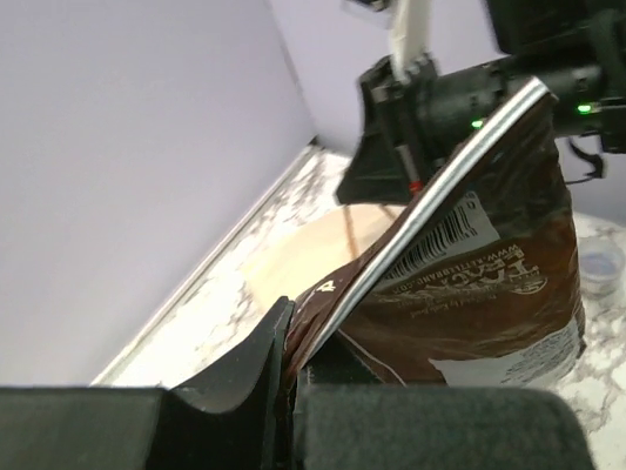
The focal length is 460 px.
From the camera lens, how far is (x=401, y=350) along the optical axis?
149 millimetres

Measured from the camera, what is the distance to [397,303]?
0.132 m

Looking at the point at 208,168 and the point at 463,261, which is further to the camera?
the point at 208,168

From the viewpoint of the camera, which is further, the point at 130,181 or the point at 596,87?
the point at 130,181

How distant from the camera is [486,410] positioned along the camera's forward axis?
0.104 feet

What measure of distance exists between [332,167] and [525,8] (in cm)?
67.2

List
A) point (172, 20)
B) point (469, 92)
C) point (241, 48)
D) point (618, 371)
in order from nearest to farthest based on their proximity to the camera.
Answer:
point (469, 92) < point (618, 371) < point (172, 20) < point (241, 48)

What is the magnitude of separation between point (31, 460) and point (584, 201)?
78.7 cm

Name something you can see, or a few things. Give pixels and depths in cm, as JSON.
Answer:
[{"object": "packet", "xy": [490, 301], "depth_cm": 14.0}]

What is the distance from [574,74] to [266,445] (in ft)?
0.858

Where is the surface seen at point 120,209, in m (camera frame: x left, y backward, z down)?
(0.289, -0.693, -0.037)

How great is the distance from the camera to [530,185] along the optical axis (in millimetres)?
109

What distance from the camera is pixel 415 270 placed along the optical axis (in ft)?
0.401

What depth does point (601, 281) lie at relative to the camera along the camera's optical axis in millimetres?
556

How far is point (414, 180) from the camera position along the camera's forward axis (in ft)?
1.075

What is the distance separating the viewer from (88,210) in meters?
0.656

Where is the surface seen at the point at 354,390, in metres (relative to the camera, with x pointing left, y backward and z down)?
(-0.003, -0.033, 0.011)

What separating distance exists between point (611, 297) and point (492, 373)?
0.509 meters
